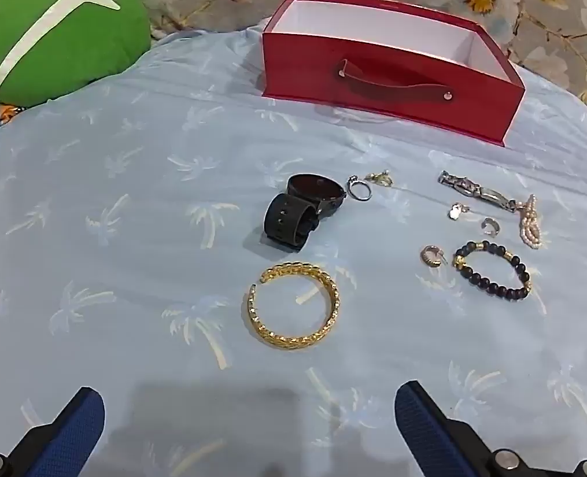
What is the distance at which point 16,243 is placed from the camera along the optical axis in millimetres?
244

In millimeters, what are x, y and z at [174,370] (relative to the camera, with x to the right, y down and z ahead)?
(-67, 75, 184)

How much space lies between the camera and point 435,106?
39.5 cm

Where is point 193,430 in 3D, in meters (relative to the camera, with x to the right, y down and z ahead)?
(-0.051, 0.100, 0.161)

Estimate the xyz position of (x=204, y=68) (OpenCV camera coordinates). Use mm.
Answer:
(-126, -263, 488)

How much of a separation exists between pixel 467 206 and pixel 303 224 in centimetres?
16.1

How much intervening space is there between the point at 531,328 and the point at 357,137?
0.773ft

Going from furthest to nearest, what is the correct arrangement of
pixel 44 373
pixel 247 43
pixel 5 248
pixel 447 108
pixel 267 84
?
pixel 247 43 > pixel 267 84 > pixel 447 108 > pixel 5 248 > pixel 44 373

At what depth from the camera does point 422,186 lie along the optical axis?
318mm

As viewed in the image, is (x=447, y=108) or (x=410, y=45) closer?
(x=447, y=108)

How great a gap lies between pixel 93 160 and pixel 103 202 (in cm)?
8.2

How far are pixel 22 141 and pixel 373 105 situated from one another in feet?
1.52

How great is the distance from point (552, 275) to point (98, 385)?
360mm

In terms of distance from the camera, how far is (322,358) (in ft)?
0.65

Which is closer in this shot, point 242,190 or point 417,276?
point 417,276

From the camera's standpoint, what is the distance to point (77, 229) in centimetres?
25.7

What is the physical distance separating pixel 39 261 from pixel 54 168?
0.469ft

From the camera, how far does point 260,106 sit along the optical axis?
412mm

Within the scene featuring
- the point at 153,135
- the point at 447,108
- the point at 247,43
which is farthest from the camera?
the point at 247,43

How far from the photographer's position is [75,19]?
0.45 meters

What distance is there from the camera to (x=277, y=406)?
0.575 ft

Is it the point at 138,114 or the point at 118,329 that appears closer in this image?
the point at 118,329

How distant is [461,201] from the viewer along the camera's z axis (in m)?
0.31
